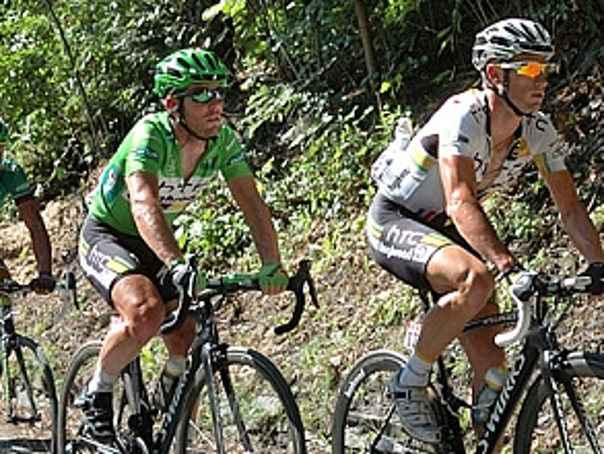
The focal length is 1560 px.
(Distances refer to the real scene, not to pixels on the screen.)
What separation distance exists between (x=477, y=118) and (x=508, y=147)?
26cm

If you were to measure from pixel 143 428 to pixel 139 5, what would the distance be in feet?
29.7

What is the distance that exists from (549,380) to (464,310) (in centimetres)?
45

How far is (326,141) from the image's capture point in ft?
42.2

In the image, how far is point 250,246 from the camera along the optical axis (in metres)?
12.7

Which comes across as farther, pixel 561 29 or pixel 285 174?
pixel 285 174

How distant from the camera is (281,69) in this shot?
14.5 metres

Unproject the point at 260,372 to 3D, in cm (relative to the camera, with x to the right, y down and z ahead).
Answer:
(-17, 62, 660)

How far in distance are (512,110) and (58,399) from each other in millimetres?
2842

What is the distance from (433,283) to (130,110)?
10.5 m

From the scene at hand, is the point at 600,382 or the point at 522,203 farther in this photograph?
the point at 522,203

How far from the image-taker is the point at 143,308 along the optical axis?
703 cm

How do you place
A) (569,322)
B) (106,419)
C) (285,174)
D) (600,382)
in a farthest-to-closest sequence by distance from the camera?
(285,174) > (569,322) > (106,419) > (600,382)

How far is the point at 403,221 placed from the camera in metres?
6.74

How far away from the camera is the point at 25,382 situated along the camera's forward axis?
880cm

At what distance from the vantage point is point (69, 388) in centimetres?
774

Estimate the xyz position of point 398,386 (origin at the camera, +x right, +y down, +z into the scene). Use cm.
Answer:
(41, 68, 666)

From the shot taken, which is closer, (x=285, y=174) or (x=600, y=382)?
(x=600, y=382)

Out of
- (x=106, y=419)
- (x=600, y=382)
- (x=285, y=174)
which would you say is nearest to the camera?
(x=600, y=382)

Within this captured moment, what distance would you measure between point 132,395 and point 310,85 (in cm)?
665

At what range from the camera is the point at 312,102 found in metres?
13.4

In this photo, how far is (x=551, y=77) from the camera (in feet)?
36.8

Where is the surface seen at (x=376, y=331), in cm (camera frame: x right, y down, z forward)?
(46, 65, 977)
